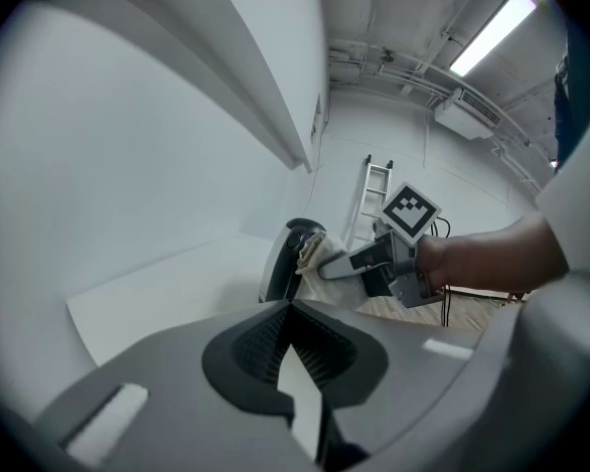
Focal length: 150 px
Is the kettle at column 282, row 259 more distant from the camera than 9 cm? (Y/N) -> Y
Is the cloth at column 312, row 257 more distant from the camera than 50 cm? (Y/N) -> N
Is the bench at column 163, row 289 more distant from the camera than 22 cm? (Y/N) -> Y
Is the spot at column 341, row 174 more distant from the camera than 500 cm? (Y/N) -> N
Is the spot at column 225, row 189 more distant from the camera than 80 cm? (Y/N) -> N
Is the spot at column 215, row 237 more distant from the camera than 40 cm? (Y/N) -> Y
